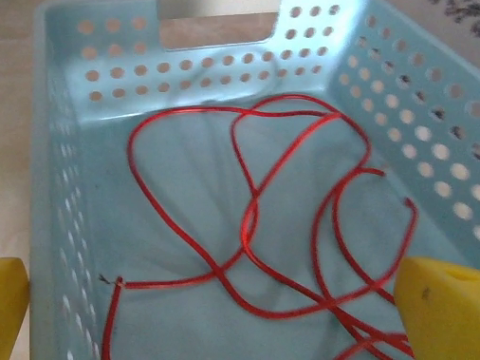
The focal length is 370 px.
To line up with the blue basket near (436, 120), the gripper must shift right.
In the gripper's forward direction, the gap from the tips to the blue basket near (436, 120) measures 12 centimeters.
